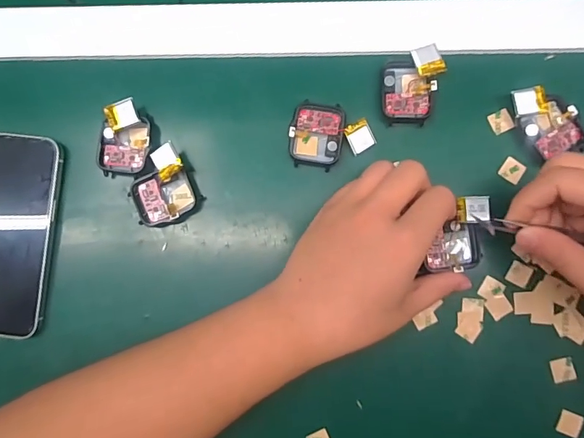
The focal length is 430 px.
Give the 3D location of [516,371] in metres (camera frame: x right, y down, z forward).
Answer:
(0.158, 0.108, 0.301)

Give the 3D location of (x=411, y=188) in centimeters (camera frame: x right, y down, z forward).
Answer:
(7.3, -1.9, 26.2)

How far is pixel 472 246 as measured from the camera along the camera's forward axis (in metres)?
0.303

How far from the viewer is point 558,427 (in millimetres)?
299

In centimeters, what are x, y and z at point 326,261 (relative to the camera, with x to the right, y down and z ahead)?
(2.1, 2.6, 25.8)

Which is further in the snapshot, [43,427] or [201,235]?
[201,235]

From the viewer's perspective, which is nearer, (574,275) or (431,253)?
(574,275)

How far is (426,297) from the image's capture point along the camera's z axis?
0.280m

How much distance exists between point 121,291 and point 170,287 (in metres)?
0.036

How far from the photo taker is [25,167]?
0.309m

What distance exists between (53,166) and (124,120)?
0.210 ft

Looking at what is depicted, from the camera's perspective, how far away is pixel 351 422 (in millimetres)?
303

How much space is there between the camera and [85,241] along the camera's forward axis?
31.6 centimetres

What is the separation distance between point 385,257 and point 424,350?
0.108 metres

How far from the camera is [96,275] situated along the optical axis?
0.314m

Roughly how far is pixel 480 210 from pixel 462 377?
0.118 metres

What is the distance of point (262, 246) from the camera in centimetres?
30.9

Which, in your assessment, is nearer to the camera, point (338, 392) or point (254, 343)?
point (254, 343)

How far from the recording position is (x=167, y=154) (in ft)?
0.981

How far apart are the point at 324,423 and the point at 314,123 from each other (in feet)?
0.703

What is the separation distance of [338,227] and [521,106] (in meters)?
0.159
